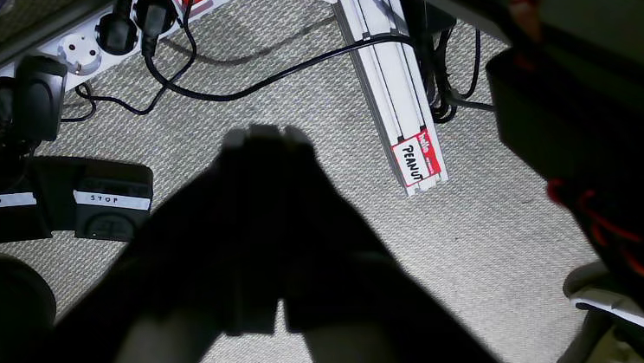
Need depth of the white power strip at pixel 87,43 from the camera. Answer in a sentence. The white power strip at pixel 87,43 appears at a camera distance of 43.3 cm.
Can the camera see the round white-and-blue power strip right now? No.
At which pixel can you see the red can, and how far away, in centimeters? I can't answer that: there isn't a red can in the photo.
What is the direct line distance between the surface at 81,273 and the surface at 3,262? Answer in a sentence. The vector from the surface at 81,273 to the surface at 3,262 has a length of 10.4 cm.
